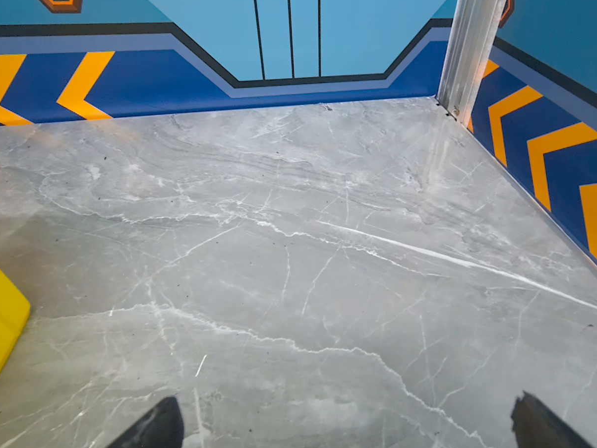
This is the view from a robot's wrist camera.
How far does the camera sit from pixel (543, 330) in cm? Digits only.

19

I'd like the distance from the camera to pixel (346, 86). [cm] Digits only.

44

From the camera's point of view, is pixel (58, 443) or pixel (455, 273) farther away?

pixel (455, 273)

